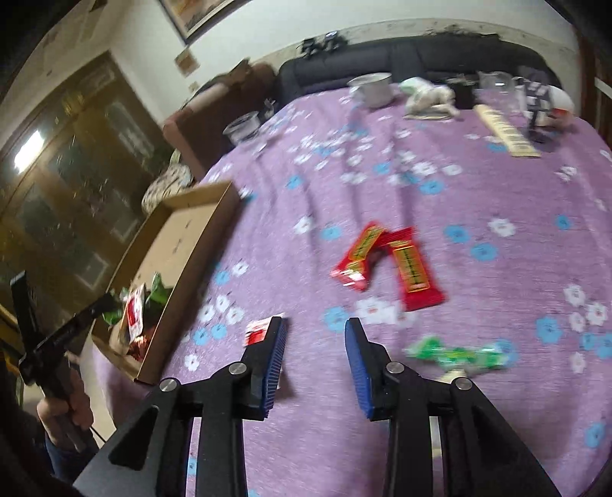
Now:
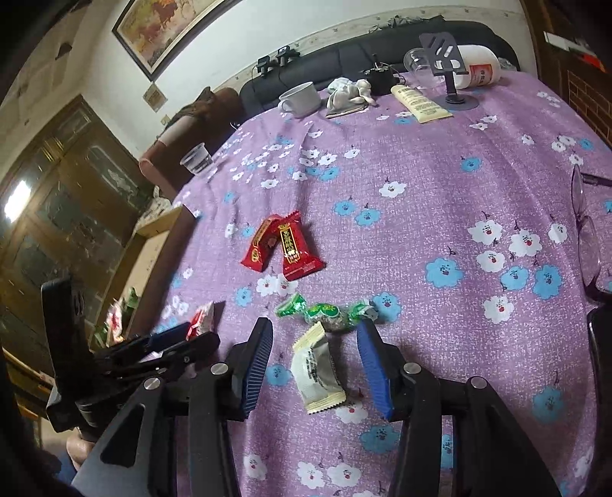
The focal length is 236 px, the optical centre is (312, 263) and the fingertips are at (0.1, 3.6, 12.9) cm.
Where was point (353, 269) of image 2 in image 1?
[475, 309]
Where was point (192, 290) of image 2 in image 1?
[249, 294]
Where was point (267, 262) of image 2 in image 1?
[370, 282]
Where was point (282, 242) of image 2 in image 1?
[399, 263]
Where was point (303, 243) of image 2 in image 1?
[423, 269]
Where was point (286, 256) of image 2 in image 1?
[409, 283]
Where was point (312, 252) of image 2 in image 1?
[430, 281]
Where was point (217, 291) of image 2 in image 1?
[291, 303]
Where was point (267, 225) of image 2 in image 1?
[374, 237]
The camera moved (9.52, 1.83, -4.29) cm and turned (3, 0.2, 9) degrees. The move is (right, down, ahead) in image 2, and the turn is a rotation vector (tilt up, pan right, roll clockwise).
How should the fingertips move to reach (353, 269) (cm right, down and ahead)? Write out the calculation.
In image 1: (475, 309)
Lens distortion: too large to triangulate
Depth by eye ~ 18.5 cm
Right of the camera = (x - centre x) * depth / focal length = (353 - 312) * 18.5 / 236 = 3.2 cm
Down from the camera = (y - centre y) * depth / focal length = (269 - 263) * 18.5 / 236 = 0.5 cm
From the fingertips = (right, down, depth) - fingertips = (3.2, 0.5, 18.5) - (0.1, 3.6, 12.9) = (3.1, -3.1, 5.6) cm
Would closing now pinch that exact spot? no
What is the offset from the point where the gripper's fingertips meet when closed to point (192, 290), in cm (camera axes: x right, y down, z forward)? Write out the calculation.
In image 1: (249, 294)
Lens distortion: too large to triangulate
Depth by eye ~ 27.2 cm
Right of the camera ~ -15.4 cm
Down from the camera ~ 3.5 cm
From the fingertips = (right, down, depth) - fingertips = (-15.4, 3.5, 27.2) - (0.1, 3.6, 12.9) = (-15.5, -0.1, 14.3) cm
Would closing now pinch that exact spot? no
